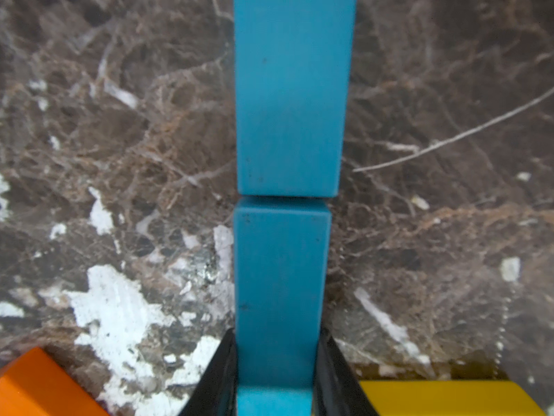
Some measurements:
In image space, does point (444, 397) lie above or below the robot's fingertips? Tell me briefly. Point (444, 397) appears below the robot's fingertips in the camera image.
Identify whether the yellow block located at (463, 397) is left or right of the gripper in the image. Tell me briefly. Looks like right.
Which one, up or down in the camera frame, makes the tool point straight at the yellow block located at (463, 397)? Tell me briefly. That's a move down.
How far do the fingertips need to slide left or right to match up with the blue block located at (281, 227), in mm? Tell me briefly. Approximately 1 mm right.
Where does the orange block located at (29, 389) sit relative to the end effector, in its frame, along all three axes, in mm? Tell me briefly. The fingertips need to go 101 mm left, 16 mm down and 9 mm back.
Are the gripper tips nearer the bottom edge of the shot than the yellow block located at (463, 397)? No.
